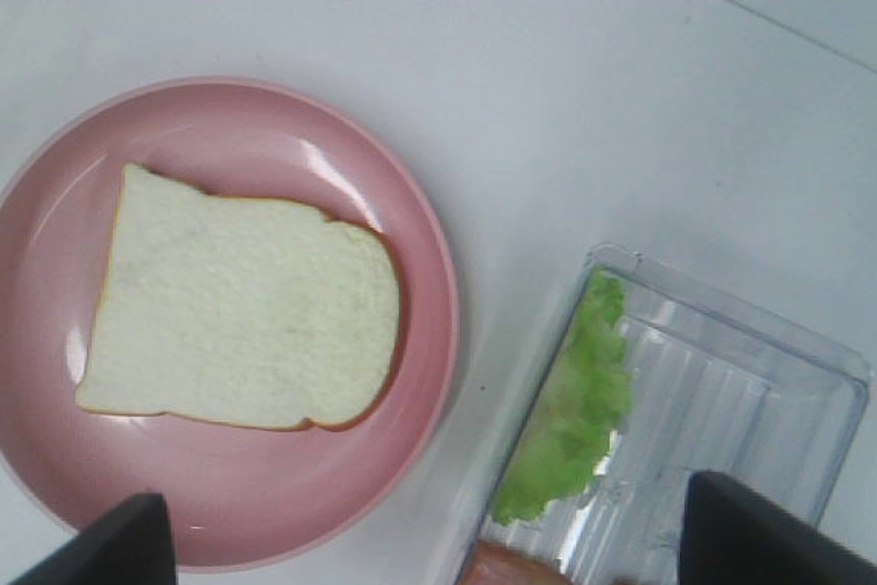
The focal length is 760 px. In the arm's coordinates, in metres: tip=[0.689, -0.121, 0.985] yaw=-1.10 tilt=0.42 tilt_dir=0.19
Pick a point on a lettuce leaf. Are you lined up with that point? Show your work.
Lettuce leaf: at (584, 397)
Where the gripper would land: (343, 428)
Error right in the picture ≈ 0.086 m
Error up in the picture ≈ 0.016 m
Picture right, in the arm's axes = (cos(yaw), sin(yaw)) = (cos(-1.10), sin(-1.10)) = (0.454, -0.891)
Picture up, in the arm's axes = (-sin(yaw), cos(yaw)) = (0.891, 0.454)
Move = error right × picture right + error up × picture up = 0.086 × (0.454, -0.891) + 0.016 × (0.891, 0.454) = (0.053, -0.069) m
Goal = tip + move = (0.689, -0.121) + (0.053, -0.069) = (0.742, -0.190) m
Length of the move = √(0.053² + (-0.069)²) = 0.087 m
Lined up (within 0.02 m)? 0.087 ≥ 0.02, so no
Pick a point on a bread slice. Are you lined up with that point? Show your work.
Bread slice: at (248, 312)
Where the gripper would land: (343, 428)
Error right in the picture ≈ -0.041 m
Error up in the picture ≈ 0.049 m
Picture right, in the arm's axes = (cos(yaw), sin(yaw)) = (cos(-1.10), sin(-1.10)) = (0.454, -0.891)
Picture up, in the arm's axes = (-sin(yaw), cos(yaw)) = (0.891, 0.454)
Move = error right × picture right + error up × picture up = -0.041 × (0.454, -0.891) + 0.049 × (0.891, 0.454) = (0.025, 0.059) m
Goal = tip + move = (0.689, -0.121) + (0.025, 0.059) = (0.714, -0.062) m
Length of the move = √(0.025² + 0.059²) = 0.064 m
Lined up (within 0.02 m)? 0.064 ≥ 0.02, so no
